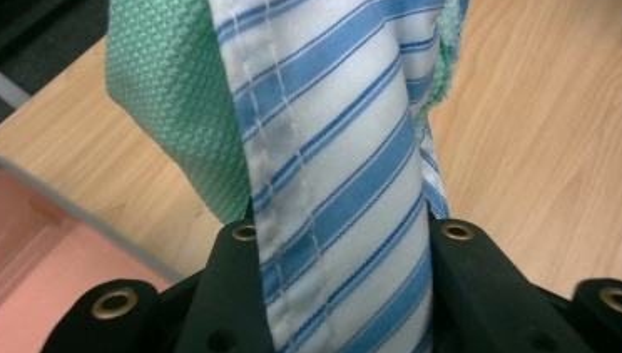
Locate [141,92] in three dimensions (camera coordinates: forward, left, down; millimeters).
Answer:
(92, 43, -21)

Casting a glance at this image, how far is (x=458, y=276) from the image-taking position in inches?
2.57

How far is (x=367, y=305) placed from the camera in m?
0.063

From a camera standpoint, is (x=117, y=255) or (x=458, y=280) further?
(x=117, y=255)

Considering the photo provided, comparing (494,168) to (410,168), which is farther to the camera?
(494,168)

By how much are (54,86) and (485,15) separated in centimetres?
44.7

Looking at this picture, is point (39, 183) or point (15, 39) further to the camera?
point (15, 39)

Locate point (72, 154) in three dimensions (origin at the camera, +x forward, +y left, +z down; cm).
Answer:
(33.0, 22.0, -2.0)

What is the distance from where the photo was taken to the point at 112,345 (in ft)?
0.174

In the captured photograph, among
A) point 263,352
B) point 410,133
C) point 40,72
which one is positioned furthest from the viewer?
point 40,72

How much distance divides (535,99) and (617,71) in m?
0.081

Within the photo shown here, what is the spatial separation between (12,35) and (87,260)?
5.224 ft

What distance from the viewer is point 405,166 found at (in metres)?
0.069

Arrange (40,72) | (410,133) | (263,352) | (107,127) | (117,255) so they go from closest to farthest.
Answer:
(263,352) → (410,133) → (117,255) → (107,127) → (40,72)

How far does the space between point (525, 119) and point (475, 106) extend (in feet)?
0.135

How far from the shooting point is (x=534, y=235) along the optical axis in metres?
0.259

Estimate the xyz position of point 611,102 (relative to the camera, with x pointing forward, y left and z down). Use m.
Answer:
(0.306, -0.252, -0.062)

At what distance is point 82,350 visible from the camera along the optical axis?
0.052 meters

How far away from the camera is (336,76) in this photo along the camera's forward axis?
0.064 m

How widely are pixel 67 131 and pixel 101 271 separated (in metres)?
0.153

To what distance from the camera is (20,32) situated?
4.544ft

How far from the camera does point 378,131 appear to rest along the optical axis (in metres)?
0.066

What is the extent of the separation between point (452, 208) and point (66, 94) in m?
0.383
